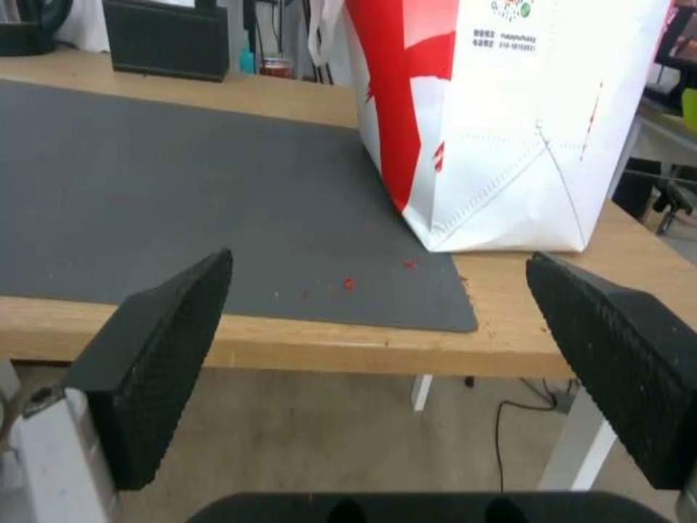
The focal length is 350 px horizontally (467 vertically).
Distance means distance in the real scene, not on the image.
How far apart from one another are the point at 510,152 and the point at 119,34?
673mm

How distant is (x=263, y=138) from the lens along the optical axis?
1.598 ft

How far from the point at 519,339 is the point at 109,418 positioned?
0.823 feet

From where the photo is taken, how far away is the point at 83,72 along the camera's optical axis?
599mm

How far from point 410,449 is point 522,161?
96.9 centimetres

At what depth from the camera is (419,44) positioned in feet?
0.967

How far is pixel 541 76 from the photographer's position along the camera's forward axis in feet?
0.946

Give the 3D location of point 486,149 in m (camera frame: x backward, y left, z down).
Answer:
(-0.302, -0.118, -0.073)

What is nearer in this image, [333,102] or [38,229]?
[38,229]

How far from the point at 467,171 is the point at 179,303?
0.272m

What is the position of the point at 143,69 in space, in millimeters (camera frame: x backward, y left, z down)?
(-638, 386, -267)

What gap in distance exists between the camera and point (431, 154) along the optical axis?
30.7 centimetres

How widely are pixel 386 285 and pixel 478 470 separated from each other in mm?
1044

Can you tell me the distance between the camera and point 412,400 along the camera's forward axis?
49.61 inches

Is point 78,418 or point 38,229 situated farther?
point 38,229

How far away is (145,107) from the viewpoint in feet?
1.679

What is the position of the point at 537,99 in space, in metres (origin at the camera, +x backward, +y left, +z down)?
(-0.294, -0.158, -0.103)

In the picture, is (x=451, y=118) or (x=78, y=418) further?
(x=451, y=118)

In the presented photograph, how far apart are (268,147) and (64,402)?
42.7 cm

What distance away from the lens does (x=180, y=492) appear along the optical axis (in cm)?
92.2

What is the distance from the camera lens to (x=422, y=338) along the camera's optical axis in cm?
23.8

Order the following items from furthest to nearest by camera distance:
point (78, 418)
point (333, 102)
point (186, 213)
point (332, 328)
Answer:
1. point (333, 102)
2. point (186, 213)
3. point (332, 328)
4. point (78, 418)

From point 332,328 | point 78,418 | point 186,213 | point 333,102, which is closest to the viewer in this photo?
point 78,418
